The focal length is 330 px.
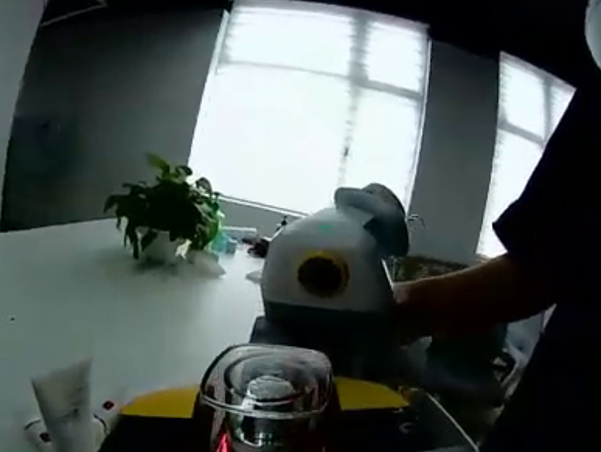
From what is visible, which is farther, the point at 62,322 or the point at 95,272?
the point at 95,272

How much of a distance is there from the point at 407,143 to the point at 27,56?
342.2 centimetres

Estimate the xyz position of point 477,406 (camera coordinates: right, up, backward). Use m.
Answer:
(0.975, -0.921, -1.355)

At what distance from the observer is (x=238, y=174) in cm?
256.5

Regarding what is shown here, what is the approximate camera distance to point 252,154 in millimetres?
2537

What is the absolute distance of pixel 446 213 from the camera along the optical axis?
7.705ft

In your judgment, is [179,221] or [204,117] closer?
[179,221]

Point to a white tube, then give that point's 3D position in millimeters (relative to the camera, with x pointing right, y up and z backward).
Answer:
(64, 401), at (-175, -137, -175)

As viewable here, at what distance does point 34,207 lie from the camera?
2.69m

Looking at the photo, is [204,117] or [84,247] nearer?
[84,247]

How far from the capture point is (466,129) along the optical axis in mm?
2269

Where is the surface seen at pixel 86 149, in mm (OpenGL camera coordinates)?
(-2031, 756, -2603)

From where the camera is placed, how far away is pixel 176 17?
95.95 inches

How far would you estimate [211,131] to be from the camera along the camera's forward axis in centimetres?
255.4

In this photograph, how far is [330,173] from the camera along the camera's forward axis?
2.48 metres

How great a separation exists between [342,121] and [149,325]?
7.120 ft

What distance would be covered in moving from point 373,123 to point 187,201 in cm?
182.6

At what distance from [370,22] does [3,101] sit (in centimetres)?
322.8

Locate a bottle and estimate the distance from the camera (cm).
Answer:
(266, 443), 8.5 cm

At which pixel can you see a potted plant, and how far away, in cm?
(163,215), 98.1 cm
